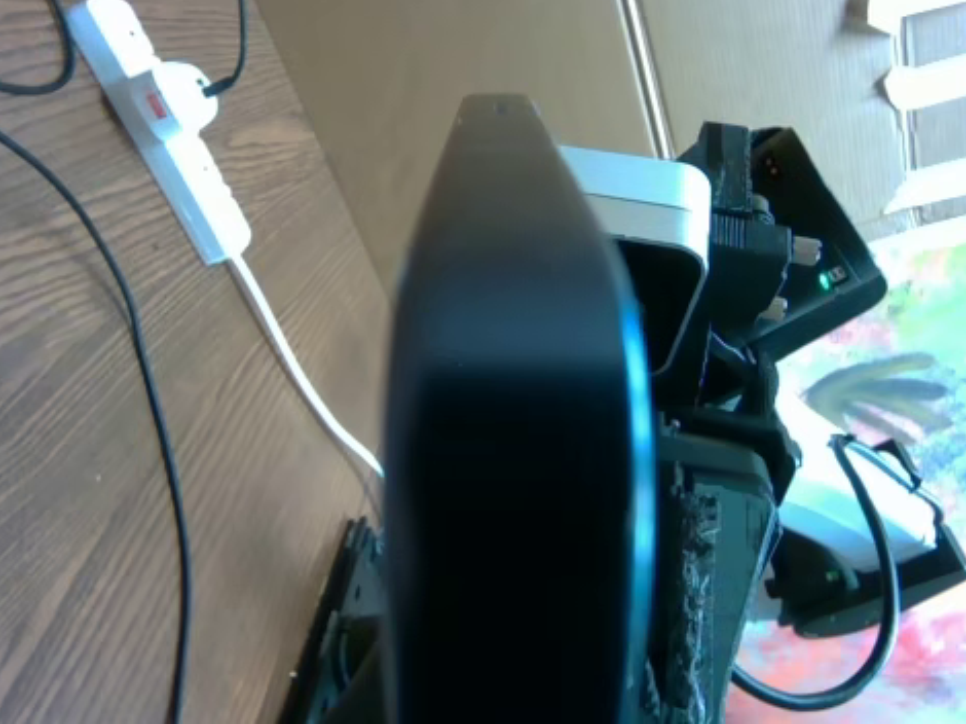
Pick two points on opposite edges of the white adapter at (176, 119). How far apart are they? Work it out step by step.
Real size ≈ 6.8 cm
Opposite edges: (136, 143), (214, 97)
Size in the image = √((214 − 136)² + (143 − 97)²) = 91 px
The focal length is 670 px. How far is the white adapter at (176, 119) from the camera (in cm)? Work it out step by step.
Depth = focal length × real size / size in the image = 670 × 6.8 / 91 = 50.1 cm
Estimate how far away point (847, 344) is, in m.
1.042
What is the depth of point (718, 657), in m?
0.134
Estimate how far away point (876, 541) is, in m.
0.366
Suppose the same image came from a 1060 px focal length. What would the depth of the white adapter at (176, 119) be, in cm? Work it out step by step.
Depth = focal length × real size / size in the image = 1060 × 6.8 / 91 = 79.2 cm
